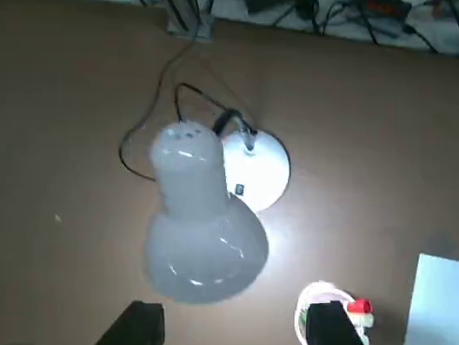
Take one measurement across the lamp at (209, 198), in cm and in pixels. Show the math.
Actual size ≈ 12.8 cm
Edges: (203, 302), (213, 133)
Apparent size = √((213 - 203)² + (302 - 133)²) = 169 px
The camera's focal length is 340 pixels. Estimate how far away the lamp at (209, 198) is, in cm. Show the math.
Depth = focal length × actual size / apparent size = 340 × 12.8 / 169 = 25.8 cm
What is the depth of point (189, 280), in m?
0.254
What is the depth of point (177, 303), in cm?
55.8
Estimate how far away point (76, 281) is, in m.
0.581
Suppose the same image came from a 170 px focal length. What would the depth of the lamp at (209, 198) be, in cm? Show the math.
Depth = focal length × actual size / apparent size = 170 × 12.8 / 169 = 12.9 cm
